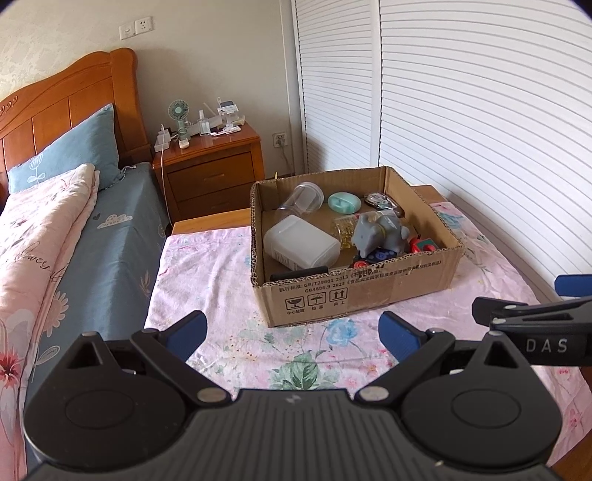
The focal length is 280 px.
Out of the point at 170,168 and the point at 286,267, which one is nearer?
the point at 286,267

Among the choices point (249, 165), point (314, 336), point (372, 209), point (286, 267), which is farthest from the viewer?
point (249, 165)

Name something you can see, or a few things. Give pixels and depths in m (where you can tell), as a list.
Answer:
- bed (48, 229)
- grey elephant toy (377, 235): 0.307 m
- white plastic container (301, 241): 0.346 m
- wooden nightstand (211, 162): 1.089 m
- mint oval case (344, 202): 0.456 m
- open cardboard box (355, 300): 0.305 m

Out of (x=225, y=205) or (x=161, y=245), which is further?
(x=225, y=205)

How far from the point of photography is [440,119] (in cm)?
54.1

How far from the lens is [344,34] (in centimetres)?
77.4

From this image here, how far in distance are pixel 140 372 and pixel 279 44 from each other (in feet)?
5.222

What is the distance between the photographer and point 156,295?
373mm

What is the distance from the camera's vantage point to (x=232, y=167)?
113.9 cm

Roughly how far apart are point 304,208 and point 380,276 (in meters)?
0.184

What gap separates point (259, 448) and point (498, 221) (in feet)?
2.073

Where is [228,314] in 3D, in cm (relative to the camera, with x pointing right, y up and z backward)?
(-8.3, -8.5, -34.3)

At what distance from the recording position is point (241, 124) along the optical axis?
4.121 ft

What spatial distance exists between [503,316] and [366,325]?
0.210 meters

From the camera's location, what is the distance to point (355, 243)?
1.082 ft

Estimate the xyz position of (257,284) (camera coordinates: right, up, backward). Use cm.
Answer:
(-3.6, -3.6, -27.5)

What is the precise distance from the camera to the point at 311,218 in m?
0.467

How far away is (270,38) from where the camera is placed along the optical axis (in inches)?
45.31
